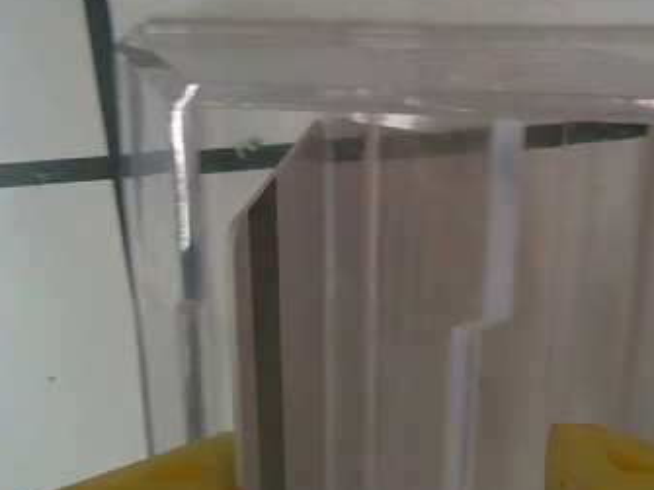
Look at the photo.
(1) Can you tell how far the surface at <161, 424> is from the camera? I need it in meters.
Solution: 0.144 m
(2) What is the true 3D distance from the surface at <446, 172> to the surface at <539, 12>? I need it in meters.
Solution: 0.029 m
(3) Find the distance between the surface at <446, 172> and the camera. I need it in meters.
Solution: 0.124 m
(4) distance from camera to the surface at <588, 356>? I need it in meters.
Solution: 0.138 m
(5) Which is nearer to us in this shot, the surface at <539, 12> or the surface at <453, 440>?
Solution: the surface at <539, 12>
